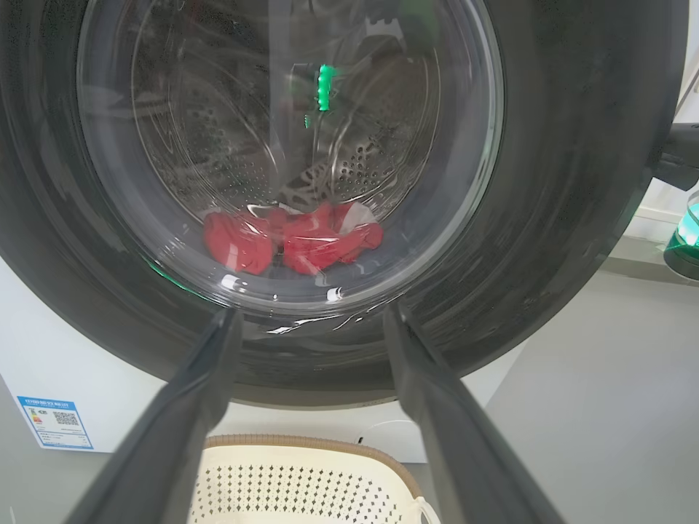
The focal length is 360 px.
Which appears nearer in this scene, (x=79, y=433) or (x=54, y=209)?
(x=54, y=209)

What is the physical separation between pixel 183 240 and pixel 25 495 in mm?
415

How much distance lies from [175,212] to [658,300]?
1544 millimetres

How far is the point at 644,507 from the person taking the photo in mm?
568

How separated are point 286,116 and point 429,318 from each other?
8.81 inches

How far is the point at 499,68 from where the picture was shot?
10.03 inches

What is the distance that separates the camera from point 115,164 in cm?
27.2

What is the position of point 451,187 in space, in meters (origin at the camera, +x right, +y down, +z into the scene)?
(0.088, -0.064, 0.315)

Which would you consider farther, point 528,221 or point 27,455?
point 27,455

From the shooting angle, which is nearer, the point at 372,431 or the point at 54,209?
the point at 54,209

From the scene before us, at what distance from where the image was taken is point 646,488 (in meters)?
0.601

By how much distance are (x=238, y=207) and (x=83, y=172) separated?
0.141 meters

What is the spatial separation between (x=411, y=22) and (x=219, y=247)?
0.820 feet

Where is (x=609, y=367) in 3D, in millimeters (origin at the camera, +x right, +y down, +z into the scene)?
(632, 259, 872)

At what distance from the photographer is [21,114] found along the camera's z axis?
0.214m

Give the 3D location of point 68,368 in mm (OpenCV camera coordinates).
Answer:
(-302, 115, 350)

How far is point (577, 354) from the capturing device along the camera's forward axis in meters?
0.896

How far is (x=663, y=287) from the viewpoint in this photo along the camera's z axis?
4.422 feet

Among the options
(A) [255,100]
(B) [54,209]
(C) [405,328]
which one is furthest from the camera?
(A) [255,100]

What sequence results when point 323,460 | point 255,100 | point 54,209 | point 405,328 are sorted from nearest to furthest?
point 405,328
point 54,209
point 255,100
point 323,460

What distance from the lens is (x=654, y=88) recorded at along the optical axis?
8.75 inches

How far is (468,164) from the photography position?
0.301m

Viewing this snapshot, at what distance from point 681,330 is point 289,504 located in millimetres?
1285
